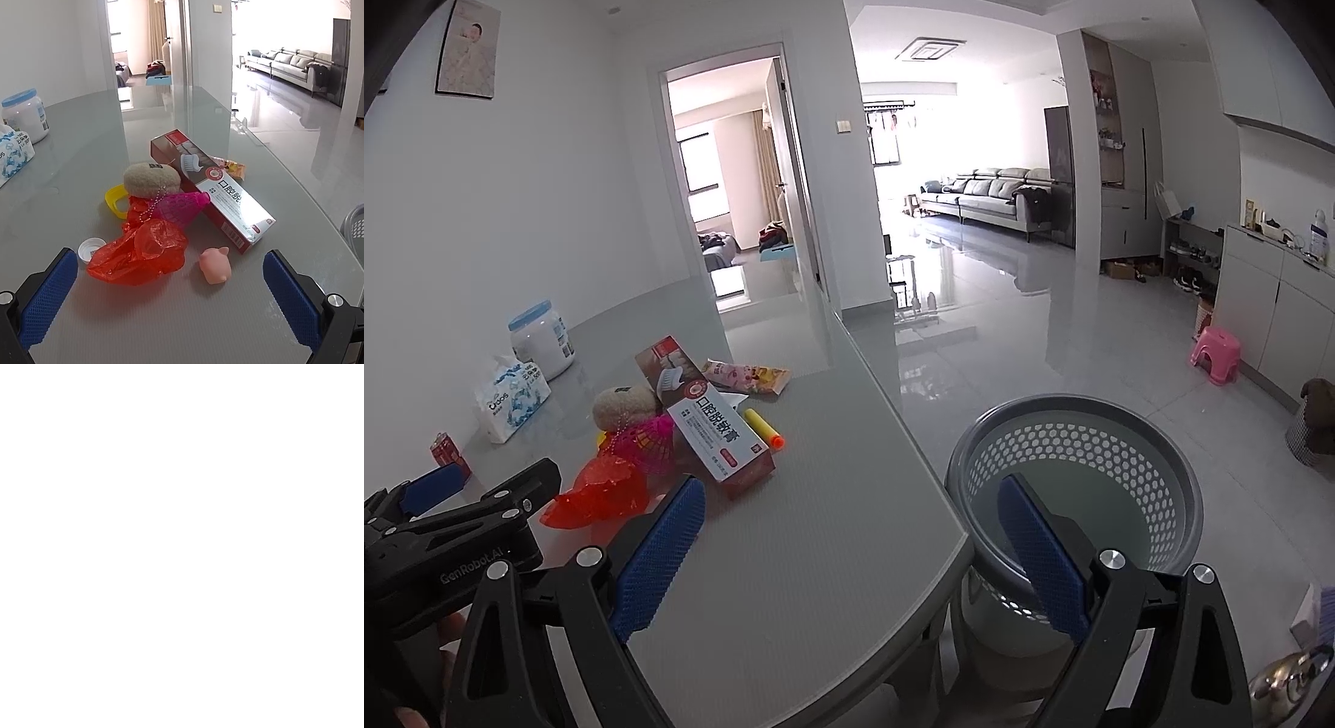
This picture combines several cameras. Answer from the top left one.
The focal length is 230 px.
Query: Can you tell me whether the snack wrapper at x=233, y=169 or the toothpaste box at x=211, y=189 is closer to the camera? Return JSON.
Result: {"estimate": "toothpaste box"}
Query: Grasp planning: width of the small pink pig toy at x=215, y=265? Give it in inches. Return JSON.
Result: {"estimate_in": 1.4}
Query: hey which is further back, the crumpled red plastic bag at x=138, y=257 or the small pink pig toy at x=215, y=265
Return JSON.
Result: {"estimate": "small pink pig toy"}
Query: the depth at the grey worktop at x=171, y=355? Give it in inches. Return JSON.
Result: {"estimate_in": 7.3}
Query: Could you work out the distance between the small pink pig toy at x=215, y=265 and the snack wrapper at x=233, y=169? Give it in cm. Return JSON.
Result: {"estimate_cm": 22.1}
